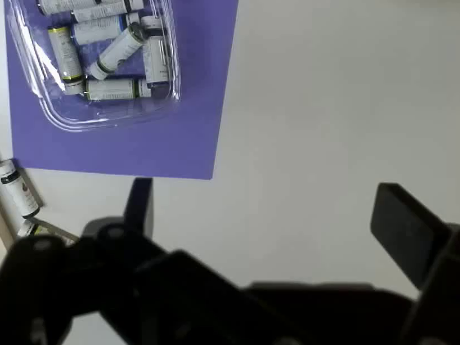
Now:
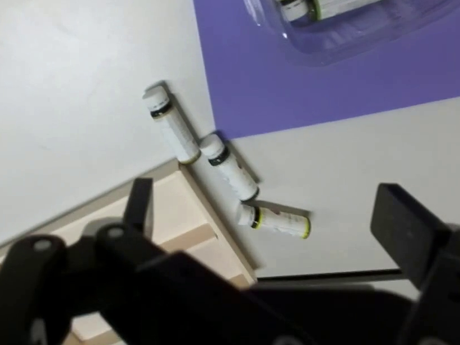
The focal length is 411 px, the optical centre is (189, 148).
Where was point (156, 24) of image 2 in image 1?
out of view
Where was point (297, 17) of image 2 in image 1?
[73, 94]
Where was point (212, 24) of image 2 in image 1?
[19, 81]
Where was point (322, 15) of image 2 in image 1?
[90, 97]
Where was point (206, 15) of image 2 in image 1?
[15, 74]
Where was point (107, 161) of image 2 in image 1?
out of view
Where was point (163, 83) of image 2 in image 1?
out of view
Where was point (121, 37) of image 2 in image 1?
out of view
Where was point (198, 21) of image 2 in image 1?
[9, 76]
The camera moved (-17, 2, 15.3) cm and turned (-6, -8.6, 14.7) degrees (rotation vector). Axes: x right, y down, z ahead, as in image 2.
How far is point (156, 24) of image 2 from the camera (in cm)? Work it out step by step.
In image 1: out of view, so can't triangulate
Depth by eye: about 35.9 cm
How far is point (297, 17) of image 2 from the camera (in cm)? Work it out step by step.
In image 1: (73, 94)
Lens distortion: small
With the camera's turn undone = (73, 94) rotated by (6, 8.6, -14.7) degrees = (120, 76)
Disparity in x = 120 - 297 = -177 px
Pixels from centre = 120 - 189 = -69 px
Depth = (focal length * move right - pixels from centre * move ahead) / disparity = (411 * (-17) - (-69) * 15.3) / (-177) = (-6987 - (-1055.7)) / (-177) = -5931.3 / (-177) = 33.5 cm
